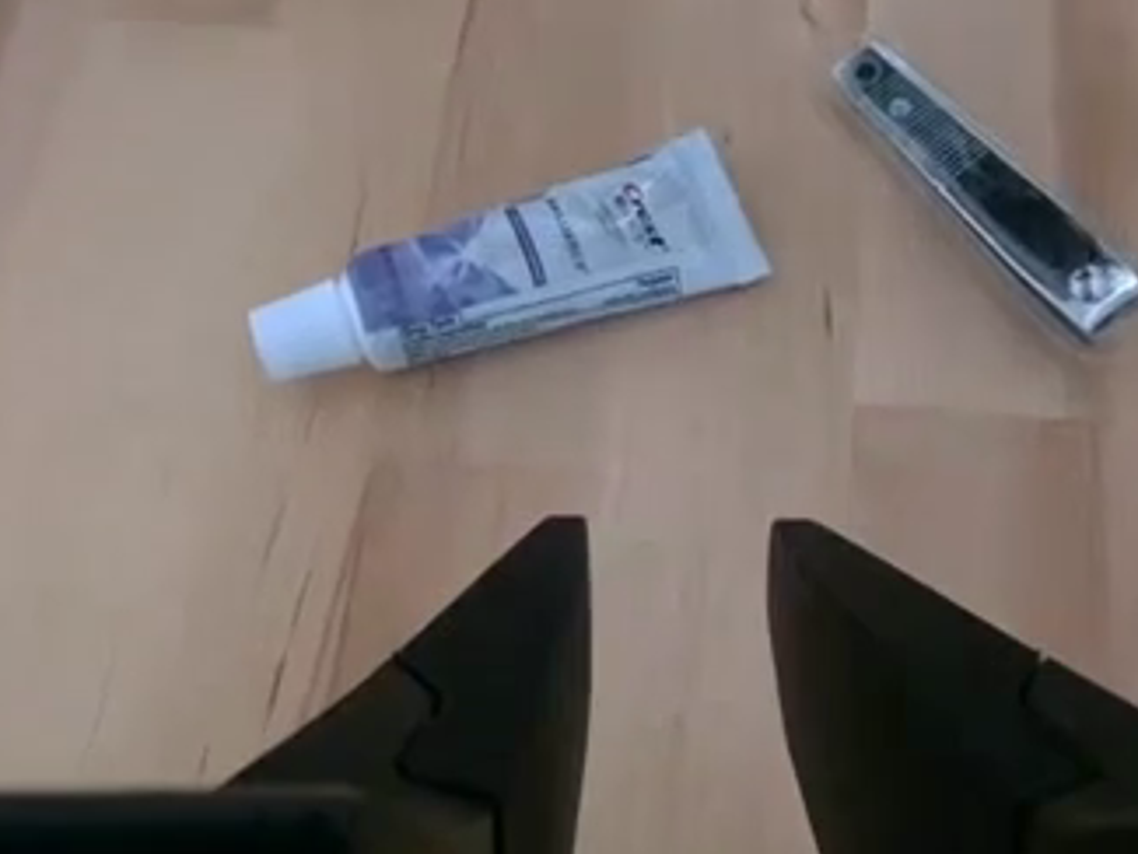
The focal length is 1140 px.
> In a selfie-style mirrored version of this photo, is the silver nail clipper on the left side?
yes
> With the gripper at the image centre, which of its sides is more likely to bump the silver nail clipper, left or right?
right
